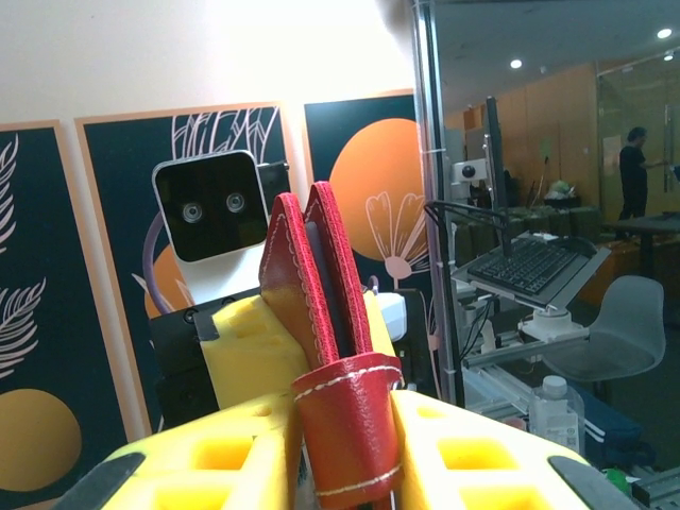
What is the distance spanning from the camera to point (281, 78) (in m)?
0.71

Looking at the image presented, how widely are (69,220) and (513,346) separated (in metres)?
1.23

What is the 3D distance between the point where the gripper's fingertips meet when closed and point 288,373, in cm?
2.0

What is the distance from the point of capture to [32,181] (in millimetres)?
642

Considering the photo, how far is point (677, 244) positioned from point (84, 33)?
3987mm

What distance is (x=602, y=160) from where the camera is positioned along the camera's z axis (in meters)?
3.71

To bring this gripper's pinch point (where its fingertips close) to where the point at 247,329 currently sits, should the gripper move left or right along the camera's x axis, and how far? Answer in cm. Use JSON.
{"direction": "left", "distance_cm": 2.9}

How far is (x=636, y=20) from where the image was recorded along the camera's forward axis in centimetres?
348.3

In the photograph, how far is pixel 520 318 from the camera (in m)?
1.40

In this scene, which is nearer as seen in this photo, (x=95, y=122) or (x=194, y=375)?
(x=194, y=375)

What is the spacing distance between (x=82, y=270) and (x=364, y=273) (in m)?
0.48

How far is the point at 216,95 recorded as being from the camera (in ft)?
2.25

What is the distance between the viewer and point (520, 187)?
411.9cm

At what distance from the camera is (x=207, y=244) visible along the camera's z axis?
0.588 feet

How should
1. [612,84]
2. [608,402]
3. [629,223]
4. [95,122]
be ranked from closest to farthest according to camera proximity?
[95,122] < [608,402] < [629,223] < [612,84]

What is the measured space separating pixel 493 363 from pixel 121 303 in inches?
40.39

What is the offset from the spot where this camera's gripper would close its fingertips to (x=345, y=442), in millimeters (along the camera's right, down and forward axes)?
(0, -1, -20)

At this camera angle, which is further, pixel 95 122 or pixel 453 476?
pixel 95 122

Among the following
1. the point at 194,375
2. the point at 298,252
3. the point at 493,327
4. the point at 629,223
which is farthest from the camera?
the point at 629,223

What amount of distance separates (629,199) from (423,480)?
14.559ft

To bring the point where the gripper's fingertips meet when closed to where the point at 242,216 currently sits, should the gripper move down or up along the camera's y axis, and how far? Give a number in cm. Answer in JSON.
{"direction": "up", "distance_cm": 5.2}

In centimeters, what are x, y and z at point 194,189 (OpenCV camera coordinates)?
(-5.9, -2.8, 17.3)

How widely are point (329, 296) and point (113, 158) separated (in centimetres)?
69.5

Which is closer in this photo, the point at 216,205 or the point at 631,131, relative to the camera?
the point at 216,205

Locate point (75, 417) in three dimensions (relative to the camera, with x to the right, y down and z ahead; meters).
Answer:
(-0.446, 0.272, 0.709)

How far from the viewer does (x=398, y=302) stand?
0.50m

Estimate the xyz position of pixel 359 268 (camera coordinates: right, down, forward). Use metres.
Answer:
(0.040, 0.020, 0.785)
